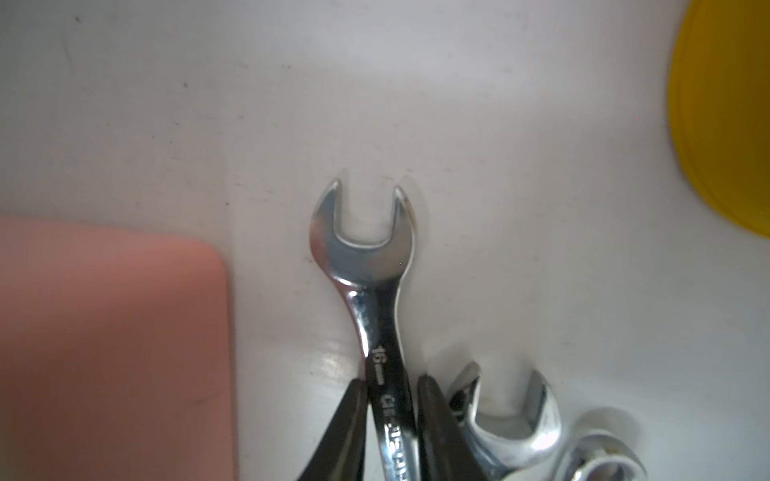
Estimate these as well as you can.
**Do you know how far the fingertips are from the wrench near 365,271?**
4.3 centimetres

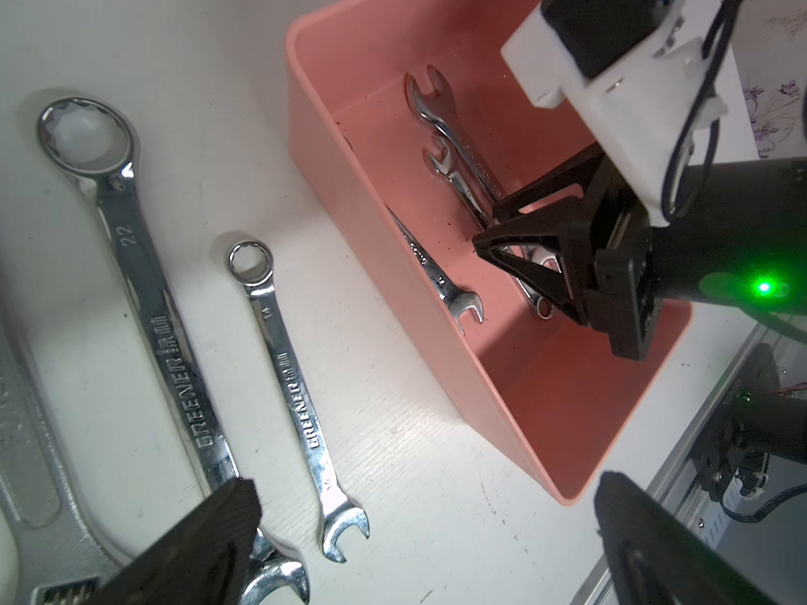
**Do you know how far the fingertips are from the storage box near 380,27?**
17.8 centimetres

